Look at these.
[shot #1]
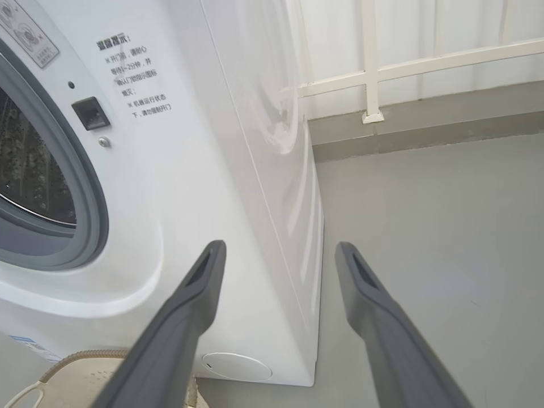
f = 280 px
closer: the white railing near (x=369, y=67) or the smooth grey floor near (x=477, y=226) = The smooth grey floor.
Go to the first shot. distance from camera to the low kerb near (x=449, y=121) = 75.7 centimetres.
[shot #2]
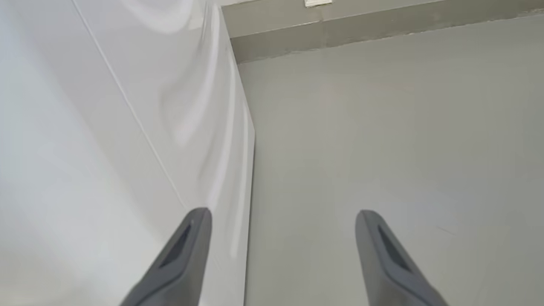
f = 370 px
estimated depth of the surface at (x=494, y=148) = 53.3 centimetres.
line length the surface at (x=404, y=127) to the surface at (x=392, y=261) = 56.3 centimetres.
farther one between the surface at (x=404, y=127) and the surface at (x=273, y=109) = The surface at (x=273, y=109).
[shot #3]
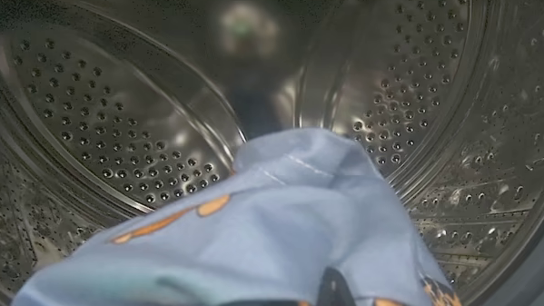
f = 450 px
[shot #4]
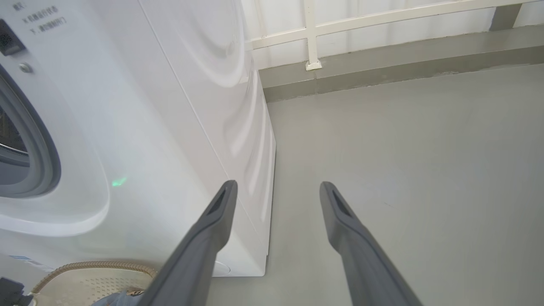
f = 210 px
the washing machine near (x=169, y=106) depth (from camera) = 16.3 centimetres.
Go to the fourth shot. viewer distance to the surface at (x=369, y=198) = 45.2 centimetres.
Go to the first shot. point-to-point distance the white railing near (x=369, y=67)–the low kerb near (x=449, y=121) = 26.7 centimetres.
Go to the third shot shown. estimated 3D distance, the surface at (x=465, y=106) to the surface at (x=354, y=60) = 12.9 centimetres.
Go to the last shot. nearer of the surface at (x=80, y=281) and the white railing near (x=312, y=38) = The surface at (x=80, y=281).
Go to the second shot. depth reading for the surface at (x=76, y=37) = 18.4 centimetres.
